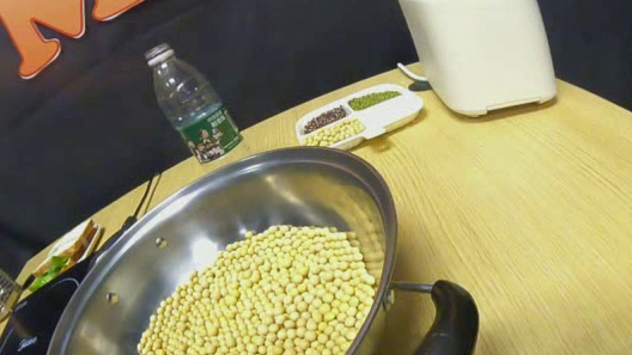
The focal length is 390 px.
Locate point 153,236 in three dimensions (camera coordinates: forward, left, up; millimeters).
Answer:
(291, 133, -48)

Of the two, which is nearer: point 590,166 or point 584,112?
point 590,166

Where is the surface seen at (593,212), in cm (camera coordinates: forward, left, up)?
(20.0, -17.7, -1.5)

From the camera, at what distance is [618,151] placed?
0.786ft

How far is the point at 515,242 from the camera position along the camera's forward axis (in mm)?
209

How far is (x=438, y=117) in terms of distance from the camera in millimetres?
411

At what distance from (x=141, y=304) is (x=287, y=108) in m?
0.550

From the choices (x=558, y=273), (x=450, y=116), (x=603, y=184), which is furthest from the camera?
(x=450, y=116)

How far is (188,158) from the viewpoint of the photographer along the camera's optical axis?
0.706 meters

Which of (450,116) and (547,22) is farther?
(547,22)

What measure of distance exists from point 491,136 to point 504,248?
160mm

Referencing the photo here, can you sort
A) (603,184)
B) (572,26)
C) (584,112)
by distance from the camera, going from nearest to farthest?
(603,184)
(584,112)
(572,26)

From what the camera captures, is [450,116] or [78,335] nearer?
[78,335]

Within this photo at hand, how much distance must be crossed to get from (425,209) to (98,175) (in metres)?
0.718

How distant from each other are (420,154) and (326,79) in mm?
428

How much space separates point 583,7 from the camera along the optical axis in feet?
1.838

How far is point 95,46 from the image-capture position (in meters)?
0.614

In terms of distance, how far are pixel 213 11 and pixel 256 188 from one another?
0.527 m

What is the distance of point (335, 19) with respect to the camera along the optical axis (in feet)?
2.208

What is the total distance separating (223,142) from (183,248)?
16.5cm

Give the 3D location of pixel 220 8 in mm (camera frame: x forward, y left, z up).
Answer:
(637, 179, 365)

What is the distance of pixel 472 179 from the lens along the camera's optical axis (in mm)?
285

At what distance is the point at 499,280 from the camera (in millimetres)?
189
